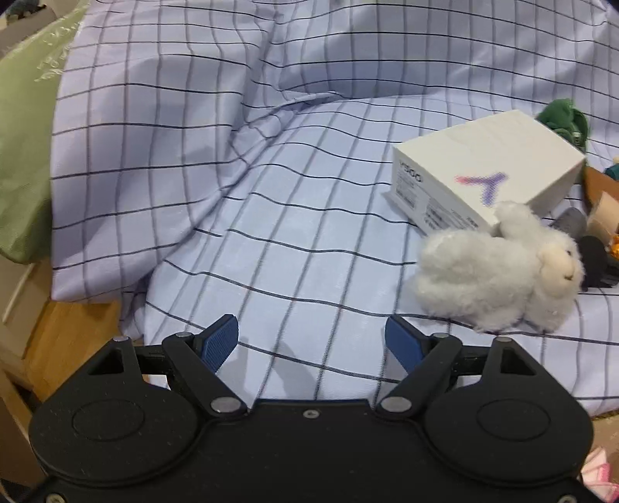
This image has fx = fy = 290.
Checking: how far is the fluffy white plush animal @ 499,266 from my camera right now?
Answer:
That's 124 millimetres.
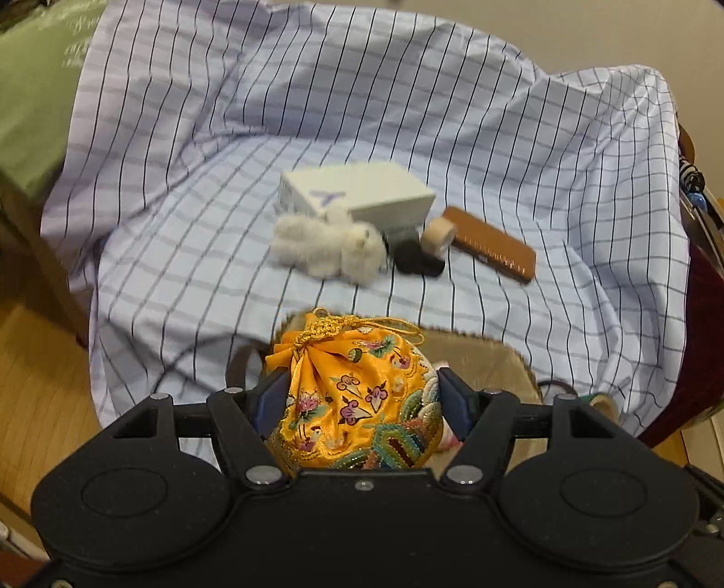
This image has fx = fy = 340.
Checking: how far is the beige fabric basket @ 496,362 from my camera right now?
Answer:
That's 315 millimetres.
